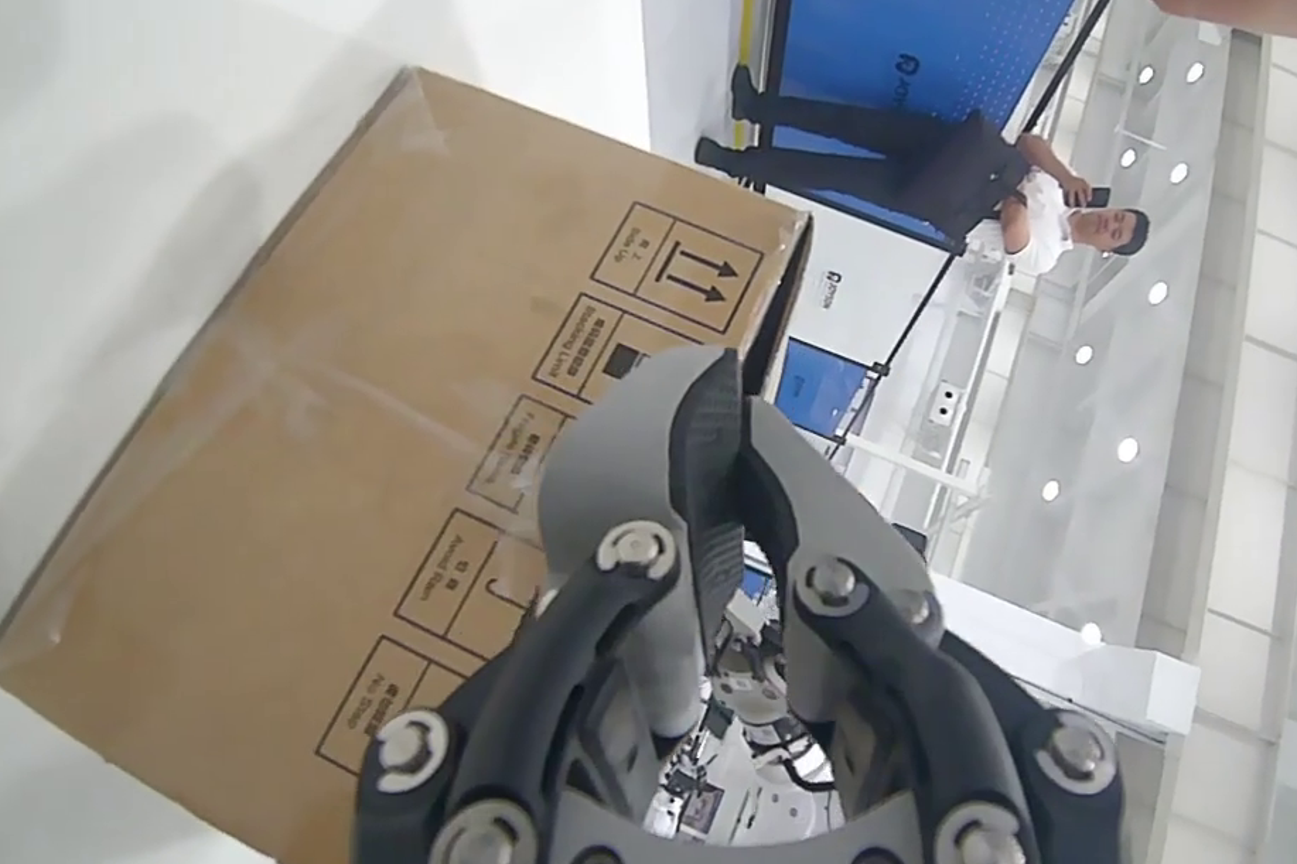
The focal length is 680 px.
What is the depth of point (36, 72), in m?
0.141
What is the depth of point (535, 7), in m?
0.305
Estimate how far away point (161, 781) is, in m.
0.163
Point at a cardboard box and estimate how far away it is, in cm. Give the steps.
Position in the image: (303, 546)
Edges: (145, 782), (638, 153)
Apparent span = √((638 - 145)² + (782 - 153)²) = 799 px
Actual span ≈ 22.9 cm
Depth = focal length · actual span / apparent span = 680 · 22.9 / 799 = 19.5 cm
